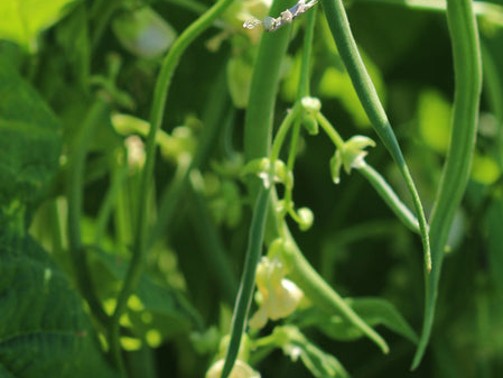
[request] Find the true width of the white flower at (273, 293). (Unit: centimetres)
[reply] About 1.4 cm.
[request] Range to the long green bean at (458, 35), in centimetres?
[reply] About 31.7 cm.
